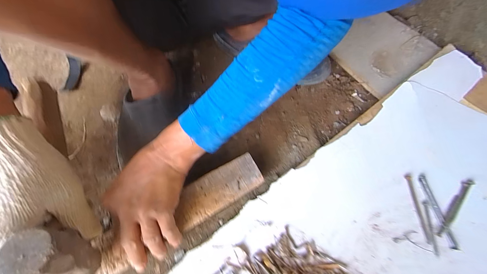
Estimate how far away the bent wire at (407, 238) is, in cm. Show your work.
Opposite edges: (392, 239), (432, 250)
Physical size: about 6.2 cm
Size in the image = sqrt((432 - 392)^2 + (250 - 239)^2) = 41 px
Focal length: about 210 px
Distance = focal length * physical size / size in the image = 210 * 6.2 / 41 = 31.8 cm
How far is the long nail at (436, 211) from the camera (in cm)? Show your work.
Opposite edges: (419, 174), (456, 250)
Physical size: about 12.8 cm
Size in the image = sqrt((456 - 419)^2 + (250 - 174)^2) = 85 px
Distance = focal length * physical size / size in the image = 210 * 12.8 / 85 = 31.6 cm
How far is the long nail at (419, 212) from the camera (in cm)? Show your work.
Opposite edges: (406, 173), (429, 244)
Physical size: about 11.5 cm
Size in the image = sqrt((429 - 406)^2 + (244 - 173)^2) = 75 px
Distance = focal length * physical size / size in the image = 210 * 11.5 / 75 = 32.2 cm
